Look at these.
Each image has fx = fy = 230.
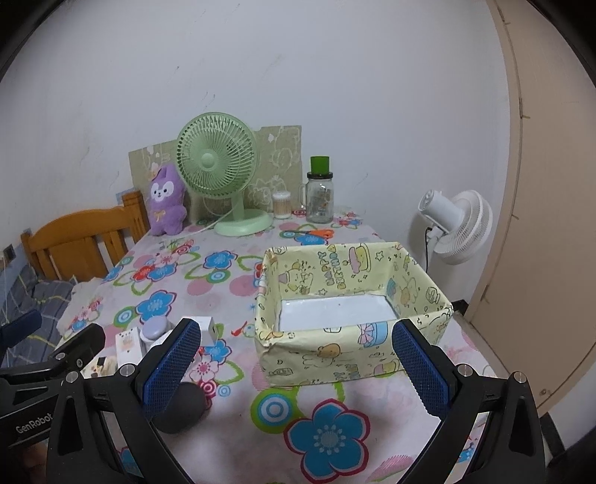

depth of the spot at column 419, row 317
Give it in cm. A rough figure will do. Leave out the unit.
18
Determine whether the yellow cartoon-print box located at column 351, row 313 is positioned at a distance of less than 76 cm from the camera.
Yes
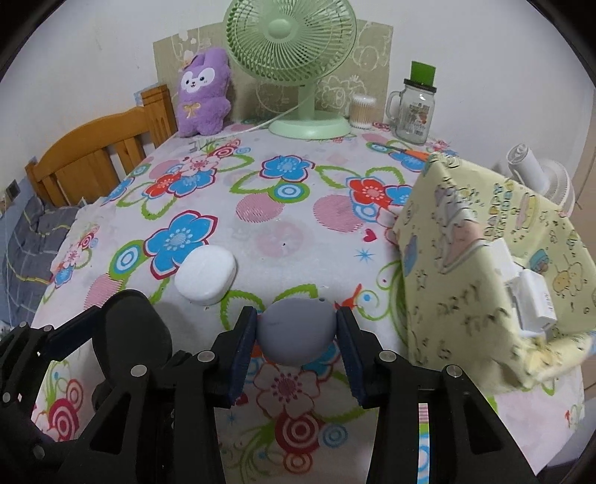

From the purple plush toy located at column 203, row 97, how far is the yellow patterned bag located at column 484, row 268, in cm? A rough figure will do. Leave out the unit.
53
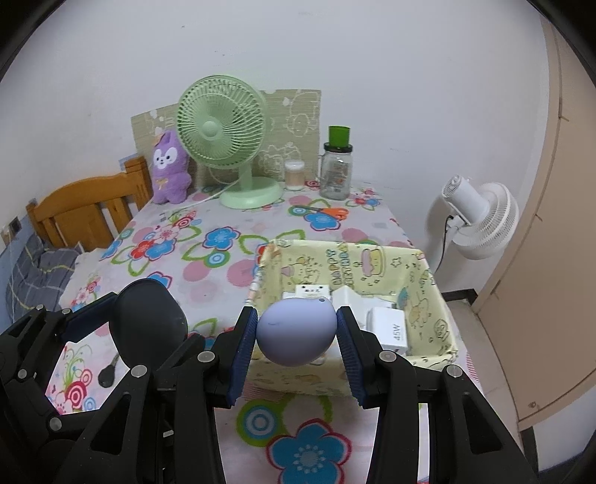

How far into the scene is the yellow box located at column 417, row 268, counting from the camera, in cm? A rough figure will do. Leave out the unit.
26
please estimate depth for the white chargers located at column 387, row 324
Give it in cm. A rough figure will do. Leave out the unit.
25
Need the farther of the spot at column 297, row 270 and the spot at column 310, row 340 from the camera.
spot at column 297, row 270
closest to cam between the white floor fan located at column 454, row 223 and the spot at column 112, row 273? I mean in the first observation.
spot at column 112, row 273
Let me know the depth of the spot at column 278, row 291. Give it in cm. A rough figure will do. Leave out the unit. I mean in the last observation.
30
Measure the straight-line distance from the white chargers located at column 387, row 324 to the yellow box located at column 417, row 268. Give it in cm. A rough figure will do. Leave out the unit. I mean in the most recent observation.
8
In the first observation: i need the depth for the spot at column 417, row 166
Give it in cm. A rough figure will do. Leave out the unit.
73
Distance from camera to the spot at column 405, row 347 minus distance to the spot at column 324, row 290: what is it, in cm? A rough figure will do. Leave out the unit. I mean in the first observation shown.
-25
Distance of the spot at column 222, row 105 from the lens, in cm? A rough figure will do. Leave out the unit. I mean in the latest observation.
35
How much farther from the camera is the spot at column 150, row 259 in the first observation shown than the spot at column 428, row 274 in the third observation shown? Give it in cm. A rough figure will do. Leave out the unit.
27
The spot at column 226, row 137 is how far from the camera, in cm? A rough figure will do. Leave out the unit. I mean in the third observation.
40
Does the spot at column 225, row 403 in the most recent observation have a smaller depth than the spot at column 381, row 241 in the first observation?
Yes
